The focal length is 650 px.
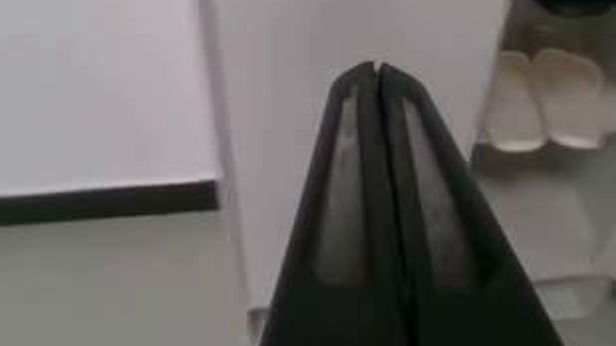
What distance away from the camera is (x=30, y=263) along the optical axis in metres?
1.042

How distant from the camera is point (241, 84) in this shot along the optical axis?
0.532 m

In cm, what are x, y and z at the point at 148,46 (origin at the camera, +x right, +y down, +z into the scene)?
(-20.9, -16.7, 84.7)

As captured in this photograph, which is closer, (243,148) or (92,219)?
(243,148)

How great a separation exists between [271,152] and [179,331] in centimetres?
47.4

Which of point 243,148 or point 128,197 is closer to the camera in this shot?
point 243,148

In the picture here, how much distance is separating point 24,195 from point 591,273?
0.842m

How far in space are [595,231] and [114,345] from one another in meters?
0.695

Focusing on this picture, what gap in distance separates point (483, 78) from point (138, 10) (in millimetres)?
450

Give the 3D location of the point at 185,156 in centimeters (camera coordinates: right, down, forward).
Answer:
(-18.8, -2.9, 101.2)

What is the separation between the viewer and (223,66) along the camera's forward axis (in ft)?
1.691

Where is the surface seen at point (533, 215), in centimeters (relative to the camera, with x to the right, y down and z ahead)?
(32.4, 5.9, 94.2)

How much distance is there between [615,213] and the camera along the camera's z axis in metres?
0.850

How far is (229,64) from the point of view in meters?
0.515

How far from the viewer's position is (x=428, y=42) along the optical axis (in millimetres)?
532

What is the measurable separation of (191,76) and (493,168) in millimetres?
467

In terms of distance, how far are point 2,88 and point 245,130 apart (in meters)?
0.473

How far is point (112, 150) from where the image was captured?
987 millimetres

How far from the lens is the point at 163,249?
3.462 ft

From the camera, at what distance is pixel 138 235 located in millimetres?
1070

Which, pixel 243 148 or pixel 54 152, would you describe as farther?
pixel 54 152
